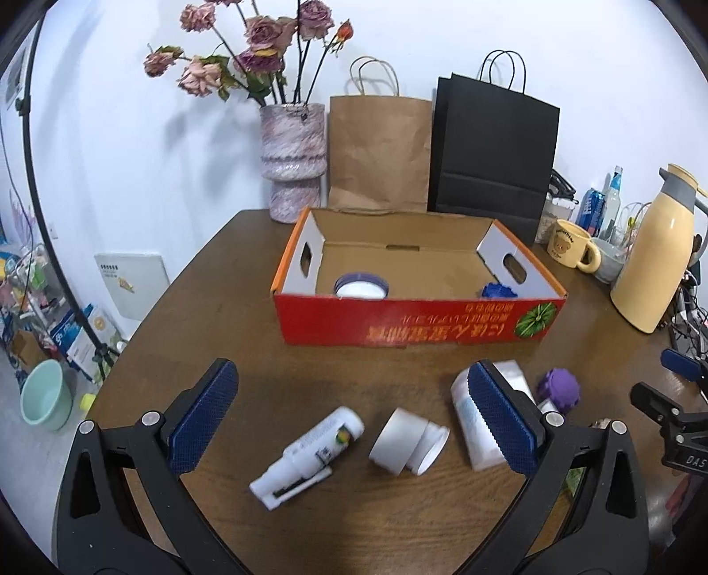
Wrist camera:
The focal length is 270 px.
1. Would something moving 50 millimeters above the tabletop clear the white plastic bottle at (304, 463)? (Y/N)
Y
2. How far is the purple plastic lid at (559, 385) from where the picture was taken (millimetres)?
205
